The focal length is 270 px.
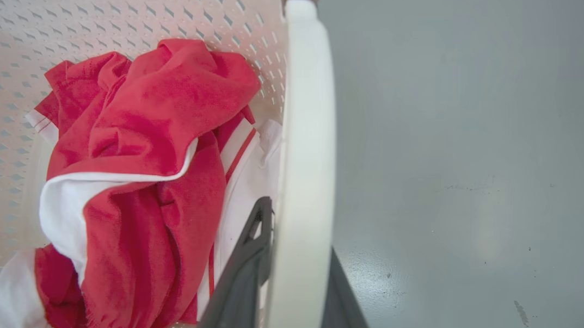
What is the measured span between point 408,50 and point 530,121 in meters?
0.183

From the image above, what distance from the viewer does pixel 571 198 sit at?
0.330 meters

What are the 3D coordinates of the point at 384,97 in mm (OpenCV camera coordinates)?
(113, -81, 339)

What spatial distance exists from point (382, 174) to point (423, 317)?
0.166m

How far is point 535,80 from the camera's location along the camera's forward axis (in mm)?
356

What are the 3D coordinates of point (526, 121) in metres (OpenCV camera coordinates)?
(0.300, -0.055, 0.352)

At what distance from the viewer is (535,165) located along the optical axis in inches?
13.53

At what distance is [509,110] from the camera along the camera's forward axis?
35.8 centimetres

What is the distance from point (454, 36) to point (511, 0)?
0.113m

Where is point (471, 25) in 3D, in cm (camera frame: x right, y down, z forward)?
(23.1, -17.9, 35.8)

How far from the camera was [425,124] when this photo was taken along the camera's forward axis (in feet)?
1.101

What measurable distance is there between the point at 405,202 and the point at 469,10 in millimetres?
266

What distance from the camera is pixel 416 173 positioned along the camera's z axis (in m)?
0.326

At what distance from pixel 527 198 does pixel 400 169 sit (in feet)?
0.564

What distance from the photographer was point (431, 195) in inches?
12.72

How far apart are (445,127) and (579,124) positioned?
0.173 metres

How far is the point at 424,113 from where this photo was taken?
1.107 ft

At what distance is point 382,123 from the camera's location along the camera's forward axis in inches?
13.06
